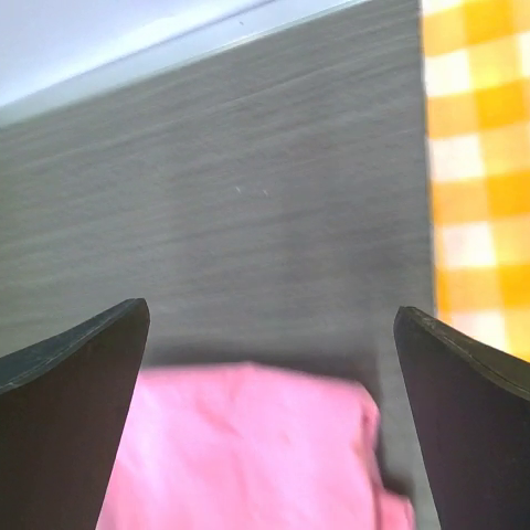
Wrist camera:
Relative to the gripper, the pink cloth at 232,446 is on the left.
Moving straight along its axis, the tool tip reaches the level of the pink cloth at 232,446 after 0.007 m.
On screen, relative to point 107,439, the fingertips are higher.
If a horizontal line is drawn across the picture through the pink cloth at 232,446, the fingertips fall above it.
